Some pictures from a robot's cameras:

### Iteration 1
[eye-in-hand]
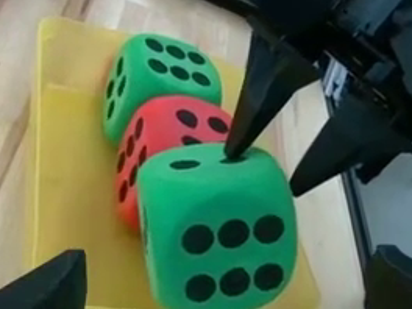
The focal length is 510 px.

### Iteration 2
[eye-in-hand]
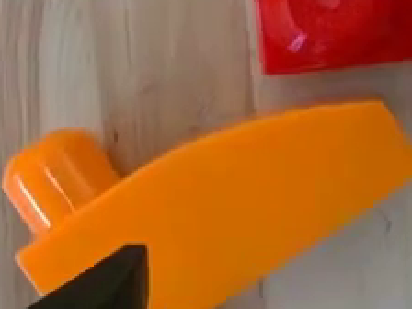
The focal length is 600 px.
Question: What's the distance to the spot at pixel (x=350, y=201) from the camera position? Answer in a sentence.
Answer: Along the camera's viewing axis, the spot at pixel (x=350, y=201) is 13.6 cm out.

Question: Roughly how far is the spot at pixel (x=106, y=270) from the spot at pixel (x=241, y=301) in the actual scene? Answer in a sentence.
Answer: The segment joining the spot at pixel (x=106, y=270) and the spot at pixel (x=241, y=301) has a length of 9.1 cm.

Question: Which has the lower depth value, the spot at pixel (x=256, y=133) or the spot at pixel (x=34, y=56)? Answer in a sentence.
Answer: Between the spot at pixel (x=256, y=133) and the spot at pixel (x=34, y=56), the one more in the foreground is the spot at pixel (x=256, y=133).

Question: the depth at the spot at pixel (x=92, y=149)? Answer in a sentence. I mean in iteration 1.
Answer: The spot at pixel (x=92, y=149) is at a depth of 42.1 cm.

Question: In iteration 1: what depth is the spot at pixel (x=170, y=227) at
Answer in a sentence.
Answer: The spot at pixel (x=170, y=227) has a depth from the camera of 26.2 cm.

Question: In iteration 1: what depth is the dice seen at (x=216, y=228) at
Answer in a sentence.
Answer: The picture puts the dice seen at (x=216, y=228) at a depth of 26.7 cm.

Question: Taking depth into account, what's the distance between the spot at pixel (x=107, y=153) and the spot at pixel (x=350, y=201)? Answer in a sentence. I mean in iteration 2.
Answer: The real-world distance between the spot at pixel (x=107, y=153) and the spot at pixel (x=350, y=201) is approximately 7.2 cm.

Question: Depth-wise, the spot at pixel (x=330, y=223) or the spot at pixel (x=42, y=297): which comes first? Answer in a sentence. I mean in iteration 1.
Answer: Of the spot at pixel (x=42, y=297) and the spot at pixel (x=330, y=223), the one nearer the lens is the spot at pixel (x=42, y=297).

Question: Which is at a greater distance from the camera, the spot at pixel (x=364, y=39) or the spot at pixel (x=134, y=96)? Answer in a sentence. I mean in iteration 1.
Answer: Between the spot at pixel (x=364, y=39) and the spot at pixel (x=134, y=96), the more distant from the lens is the spot at pixel (x=134, y=96).

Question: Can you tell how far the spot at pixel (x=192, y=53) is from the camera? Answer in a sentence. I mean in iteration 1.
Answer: The z-distance from the camera to the spot at pixel (x=192, y=53) is 43.2 cm.

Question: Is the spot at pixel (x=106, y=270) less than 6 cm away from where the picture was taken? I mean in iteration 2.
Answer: nope

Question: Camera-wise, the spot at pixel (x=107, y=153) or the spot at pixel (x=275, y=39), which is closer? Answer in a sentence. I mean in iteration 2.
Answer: From the camera's viewpoint, the closer of the spot at pixel (x=107, y=153) and the spot at pixel (x=275, y=39) is the spot at pixel (x=275, y=39).

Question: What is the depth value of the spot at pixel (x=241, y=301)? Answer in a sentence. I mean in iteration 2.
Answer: The estimated depth of the spot at pixel (x=241, y=301) from the camera is 17.6 cm.

